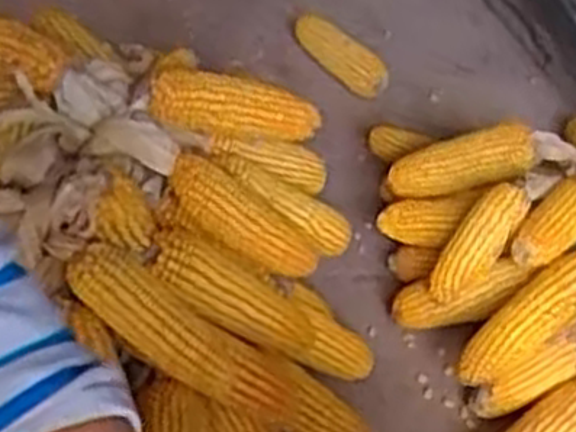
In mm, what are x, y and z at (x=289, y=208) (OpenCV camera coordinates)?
(2, -8, 1052)

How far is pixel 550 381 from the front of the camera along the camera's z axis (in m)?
1.07

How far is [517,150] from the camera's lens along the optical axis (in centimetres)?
120.3

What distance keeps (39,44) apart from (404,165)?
1.510 feet

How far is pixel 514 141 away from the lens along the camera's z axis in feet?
3.97

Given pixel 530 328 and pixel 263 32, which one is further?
pixel 263 32

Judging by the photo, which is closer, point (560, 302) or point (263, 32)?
point (560, 302)

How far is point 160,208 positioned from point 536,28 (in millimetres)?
843

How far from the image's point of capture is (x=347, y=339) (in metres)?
1.10

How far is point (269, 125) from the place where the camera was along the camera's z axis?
101.0cm

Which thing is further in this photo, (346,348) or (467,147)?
(467,147)

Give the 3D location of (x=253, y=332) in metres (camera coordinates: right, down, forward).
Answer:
(-0.031, 0.104, 0.950)

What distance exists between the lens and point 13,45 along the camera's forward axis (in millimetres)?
1002

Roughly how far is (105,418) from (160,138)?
64.3 centimetres

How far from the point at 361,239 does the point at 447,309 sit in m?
0.19

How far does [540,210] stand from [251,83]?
348 millimetres

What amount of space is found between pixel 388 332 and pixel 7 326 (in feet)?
2.91

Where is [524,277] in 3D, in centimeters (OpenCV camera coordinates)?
(25.5, 6.6, 112.8)

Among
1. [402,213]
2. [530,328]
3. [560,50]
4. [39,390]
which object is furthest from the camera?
[560,50]

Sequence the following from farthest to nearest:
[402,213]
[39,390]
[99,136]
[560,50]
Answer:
[560,50], [402,213], [99,136], [39,390]

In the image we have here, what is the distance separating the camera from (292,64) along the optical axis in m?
1.59

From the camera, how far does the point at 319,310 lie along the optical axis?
3.599 feet

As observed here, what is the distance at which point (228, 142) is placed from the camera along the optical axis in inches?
40.72
